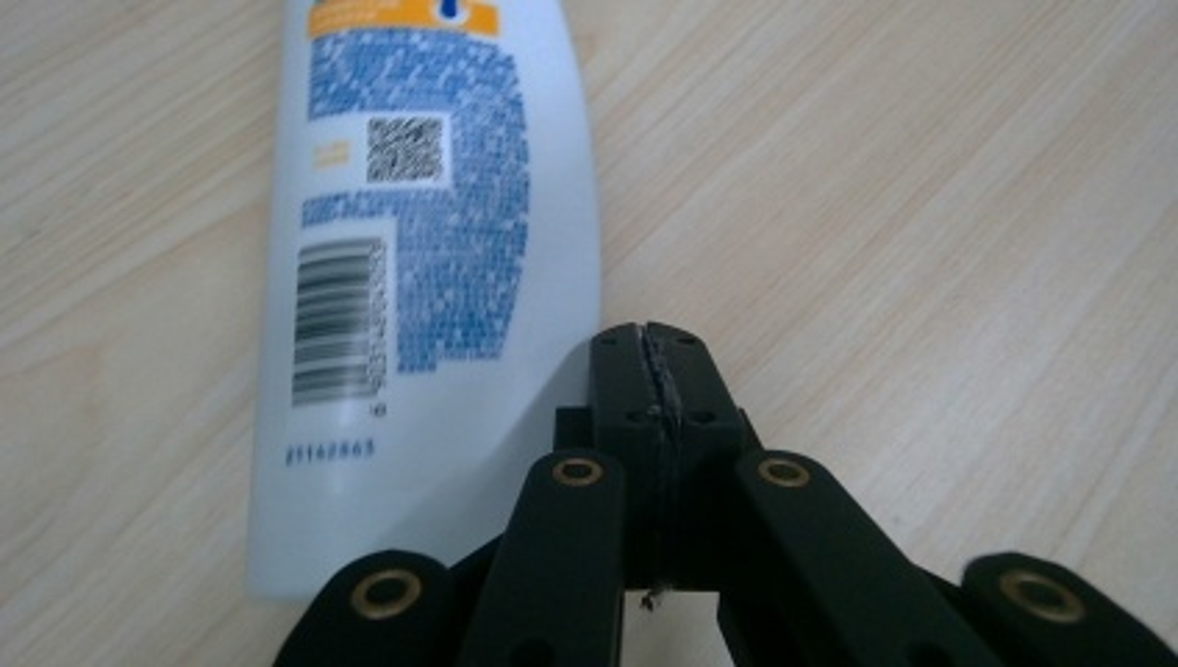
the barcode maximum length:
2.5 centimeters.
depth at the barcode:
9.5 centimeters.
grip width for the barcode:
1.5 centimeters.
